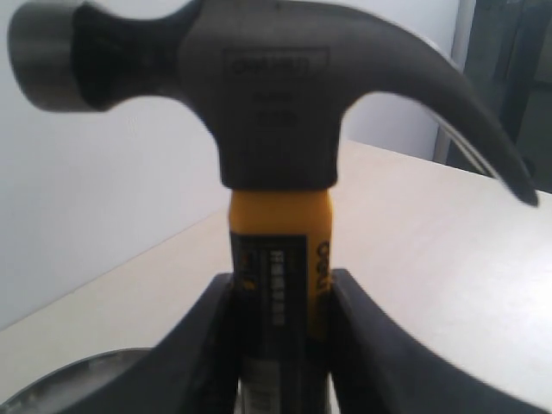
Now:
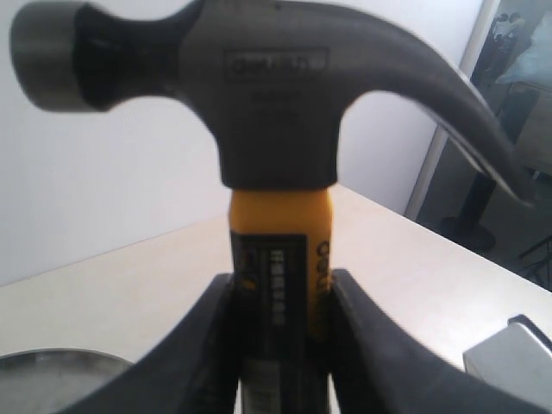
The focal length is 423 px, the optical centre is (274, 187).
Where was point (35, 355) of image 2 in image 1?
[88, 363]
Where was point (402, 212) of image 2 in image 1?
[429, 156]
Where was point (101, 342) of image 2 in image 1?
[149, 338]
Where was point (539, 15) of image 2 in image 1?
out of view
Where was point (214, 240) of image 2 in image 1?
hidden
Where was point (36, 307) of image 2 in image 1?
[83, 317]
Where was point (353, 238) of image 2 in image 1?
[379, 193]
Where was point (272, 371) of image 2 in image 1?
moved
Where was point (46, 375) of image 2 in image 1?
[103, 378]
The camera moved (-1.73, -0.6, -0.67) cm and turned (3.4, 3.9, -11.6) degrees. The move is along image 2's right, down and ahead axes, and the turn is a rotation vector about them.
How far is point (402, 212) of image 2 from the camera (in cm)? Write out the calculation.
Match in image 1: (429, 156)
Lens distortion: small
Corrected for the turn = (429, 156) rotated by (-3.4, -3.9, 11.6) degrees = (398, 210)
Disparity in x = 398 - 402 = -4 px, too small to triangulate
Depth ≈ 137.2 cm
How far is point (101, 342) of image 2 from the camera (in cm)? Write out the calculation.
Match in image 1: (149, 338)
Lens distortion: small
Corrected for the turn = (149, 338) rotated by (-3.4, -3.9, 11.6) degrees = (82, 338)
Disparity in x = 82 - 101 = -19 px
Pixels from centre = 82 - 274 = -192 px
Depth = (focal length * move right - pixels from centre * move ahead) / disparity = (423 * (-1.73) - (-192) * (-0.67)) / (-19) = (-731.79 - 128.64) / (-19) = -860.43 / (-19) = 45.3 cm
